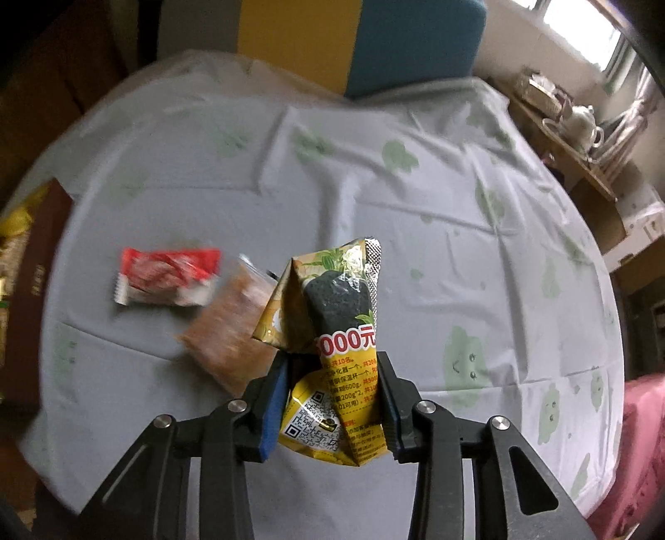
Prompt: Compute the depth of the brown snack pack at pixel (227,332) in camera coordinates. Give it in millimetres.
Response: I'd say 151 millimetres.

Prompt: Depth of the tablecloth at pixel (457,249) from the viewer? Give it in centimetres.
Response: Somewhere near 22.5 centimetres.

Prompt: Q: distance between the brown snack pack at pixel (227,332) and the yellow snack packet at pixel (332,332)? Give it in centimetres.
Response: Around 8.5 centimetres, point to point.

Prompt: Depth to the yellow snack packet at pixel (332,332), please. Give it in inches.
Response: The camera is 3.8 inches from the yellow snack packet at pixel (332,332).

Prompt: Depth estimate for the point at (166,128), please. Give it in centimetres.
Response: Its depth is about 25.7 centimetres.

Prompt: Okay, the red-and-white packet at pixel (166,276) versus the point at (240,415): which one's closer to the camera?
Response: The point at (240,415) is the nearer one.

